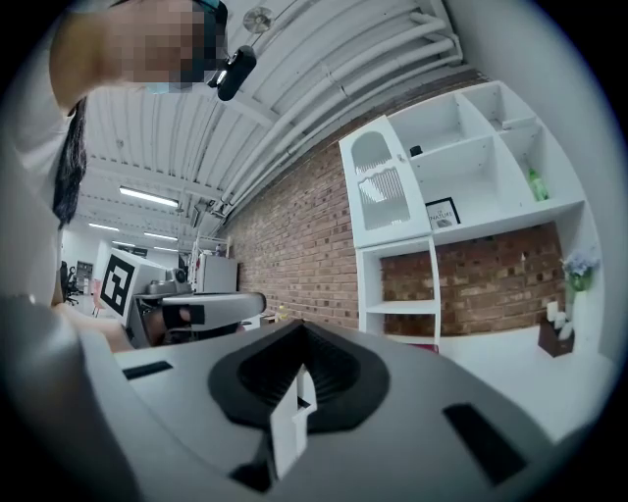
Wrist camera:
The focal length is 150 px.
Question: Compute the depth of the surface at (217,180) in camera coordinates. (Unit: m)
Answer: 2.24

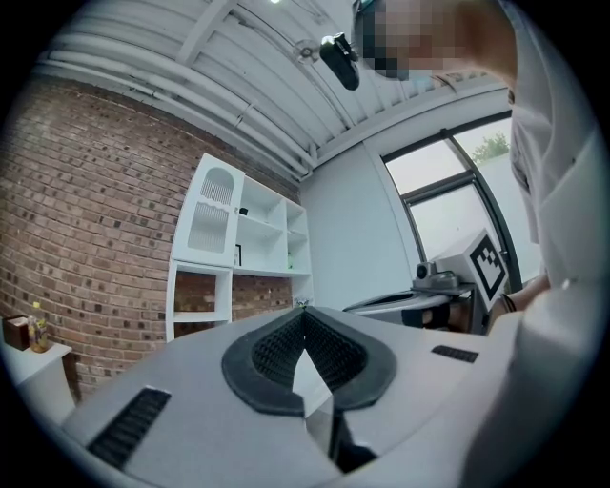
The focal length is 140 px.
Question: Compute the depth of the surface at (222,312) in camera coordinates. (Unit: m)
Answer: 0.66

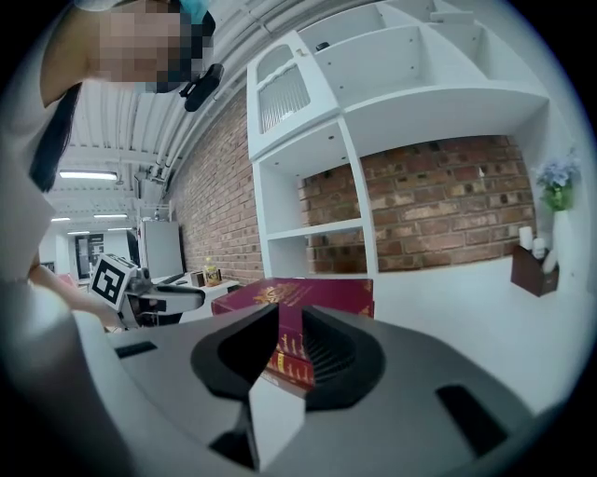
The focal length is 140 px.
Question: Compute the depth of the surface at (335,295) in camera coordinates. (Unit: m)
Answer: 0.21

